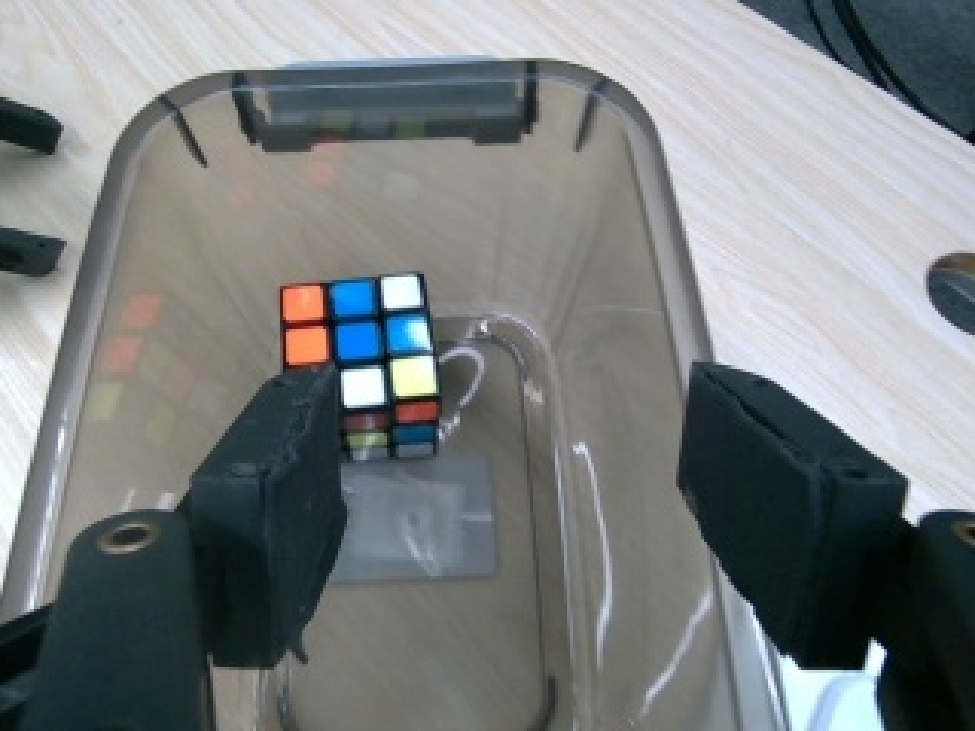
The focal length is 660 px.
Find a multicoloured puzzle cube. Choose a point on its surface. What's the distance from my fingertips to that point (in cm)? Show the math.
Where the fingertips would meet: at (505, 403), depth ≈ 11.2 cm
Multicoloured puzzle cube: at (358, 321), depth ≈ 24.8 cm
Forward = object depth - fingertip depth = 24.8 - 11.2 = 13.6 cm
Right of the fingertips ≈ -4.4 cm
Down from the fingertips ≈ -2.3 cm
Distance = √(forward² + right² + down²) = √(13.6² + (-4.4)² + (-2.3)²) = 14.5 cm
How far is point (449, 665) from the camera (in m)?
0.25
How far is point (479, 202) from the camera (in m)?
0.26
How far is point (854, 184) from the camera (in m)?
0.35
